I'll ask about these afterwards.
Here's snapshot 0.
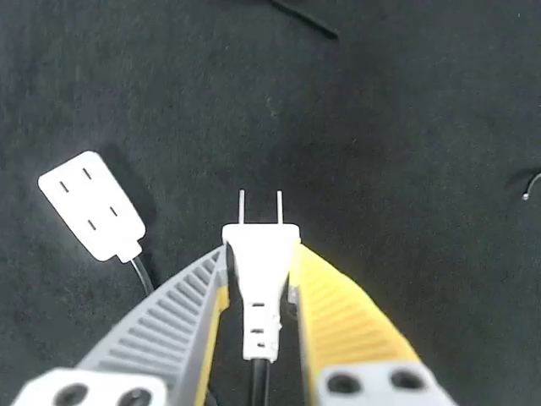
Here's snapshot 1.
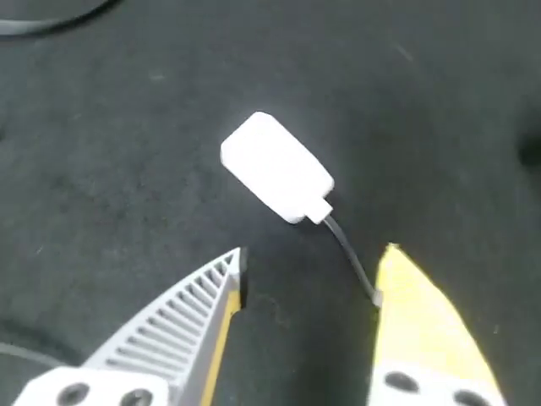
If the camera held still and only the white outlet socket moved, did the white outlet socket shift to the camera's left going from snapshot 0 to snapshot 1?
no
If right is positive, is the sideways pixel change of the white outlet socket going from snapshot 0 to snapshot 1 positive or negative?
positive
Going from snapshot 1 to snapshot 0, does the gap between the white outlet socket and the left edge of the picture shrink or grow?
shrink
